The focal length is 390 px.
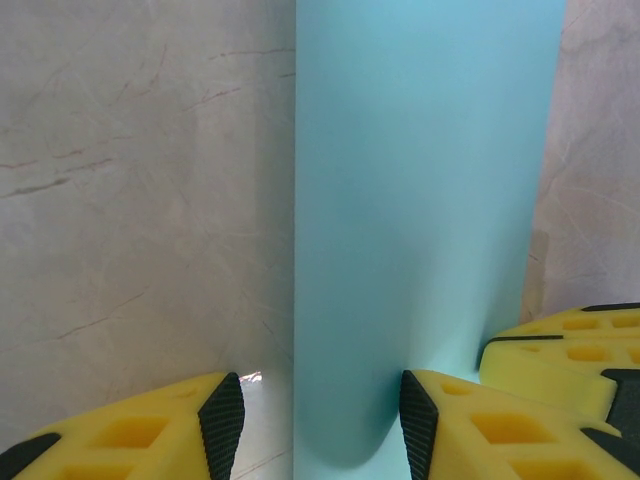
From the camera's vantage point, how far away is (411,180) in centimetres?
9.8

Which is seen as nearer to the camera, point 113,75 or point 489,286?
point 113,75

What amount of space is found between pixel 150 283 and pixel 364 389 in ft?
0.208

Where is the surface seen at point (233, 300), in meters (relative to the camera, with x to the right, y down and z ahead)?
(-0.018, 0.013, 0.087)

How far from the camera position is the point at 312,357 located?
9.8 centimetres

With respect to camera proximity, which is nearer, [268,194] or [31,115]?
[31,115]

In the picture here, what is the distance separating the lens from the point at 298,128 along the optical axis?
8.4 cm

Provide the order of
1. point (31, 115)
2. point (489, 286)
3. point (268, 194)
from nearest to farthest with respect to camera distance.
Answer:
point (31, 115), point (268, 194), point (489, 286)

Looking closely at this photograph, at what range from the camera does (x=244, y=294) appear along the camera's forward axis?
8.8 centimetres

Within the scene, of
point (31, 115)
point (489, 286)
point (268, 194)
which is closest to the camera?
point (31, 115)

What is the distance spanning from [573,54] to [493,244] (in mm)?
62

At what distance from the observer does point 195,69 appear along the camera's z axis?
0.073 metres

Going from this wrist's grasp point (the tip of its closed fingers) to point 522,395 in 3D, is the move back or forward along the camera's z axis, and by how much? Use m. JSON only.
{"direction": "forward", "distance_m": 0.018}

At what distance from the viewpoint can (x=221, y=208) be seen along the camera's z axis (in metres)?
0.081

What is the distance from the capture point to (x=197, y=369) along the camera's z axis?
0.285 ft

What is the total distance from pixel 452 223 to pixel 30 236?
3.80 inches

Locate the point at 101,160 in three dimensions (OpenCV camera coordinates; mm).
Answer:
(-38, -14, 70)

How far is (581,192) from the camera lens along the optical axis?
0.133 m

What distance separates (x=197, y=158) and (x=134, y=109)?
0.045ft

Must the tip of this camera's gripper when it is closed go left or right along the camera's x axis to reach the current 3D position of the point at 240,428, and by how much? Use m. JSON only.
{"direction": "left", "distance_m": 0.019}

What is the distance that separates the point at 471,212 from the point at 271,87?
0.066 m

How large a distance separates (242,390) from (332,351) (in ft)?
0.078

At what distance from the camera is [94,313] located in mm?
75

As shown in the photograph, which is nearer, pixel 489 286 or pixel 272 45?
pixel 272 45

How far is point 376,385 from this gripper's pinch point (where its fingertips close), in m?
0.024

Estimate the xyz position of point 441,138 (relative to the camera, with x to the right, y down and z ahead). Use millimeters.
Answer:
(32, -26, 100)

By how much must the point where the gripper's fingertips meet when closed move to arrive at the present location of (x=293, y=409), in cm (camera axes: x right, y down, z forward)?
(-0.6, 0.8, 0.8)
